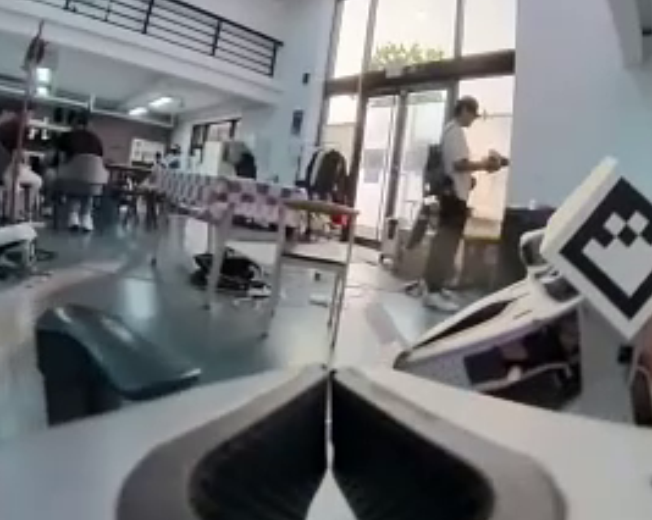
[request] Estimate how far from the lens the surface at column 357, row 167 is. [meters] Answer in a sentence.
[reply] The surface at column 357, row 167 sits 5.13 meters from the camera.
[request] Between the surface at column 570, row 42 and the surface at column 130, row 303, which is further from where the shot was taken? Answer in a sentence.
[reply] Between the surface at column 130, row 303 and the surface at column 570, row 42, the greater distance from the camera belongs to the surface at column 570, row 42.
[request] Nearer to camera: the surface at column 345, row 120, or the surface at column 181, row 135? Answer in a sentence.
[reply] Of the two, the surface at column 345, row 120 and the surface at column 181, row 135, the one nearest the camera is the surface at column 345, row 120.
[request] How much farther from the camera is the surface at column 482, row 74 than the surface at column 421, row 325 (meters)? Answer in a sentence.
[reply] Depth-wise, the surface at column 482, row 74 exceeds the surface at column 421, row 325 by 1.34 meters.
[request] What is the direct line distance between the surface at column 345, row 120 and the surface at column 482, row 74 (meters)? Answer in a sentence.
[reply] The Euclidean distance from the surface at column 345, row 120 to the surface at column 482, row 74 measures 2.14 meters.
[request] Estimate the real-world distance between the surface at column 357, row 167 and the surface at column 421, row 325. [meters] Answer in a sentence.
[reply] The distance separating the surface at column 357, row 167 and the surface at column 421, row 325 is roughly 3.26 meters.
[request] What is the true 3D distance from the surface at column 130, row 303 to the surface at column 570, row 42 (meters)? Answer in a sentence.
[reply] The vector from the surface at column 130, row 303 to the surface at column 570, row 42 has a length of 4.31 meters.
